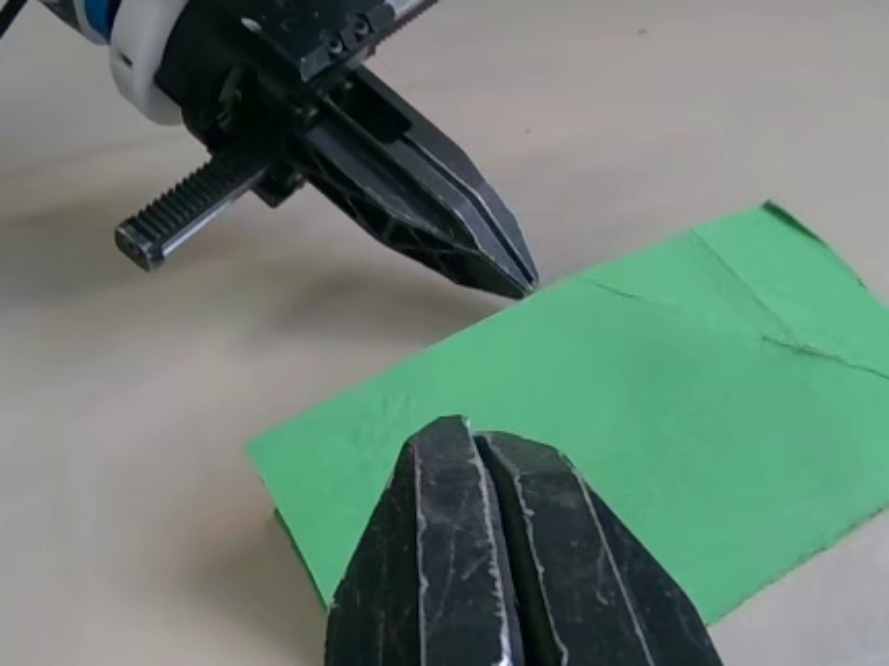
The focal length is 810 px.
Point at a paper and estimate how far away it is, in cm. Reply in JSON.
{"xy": [718, 374], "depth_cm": 16.7}
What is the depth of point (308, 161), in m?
0.212
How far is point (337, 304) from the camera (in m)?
0.215
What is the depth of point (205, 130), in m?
0.215
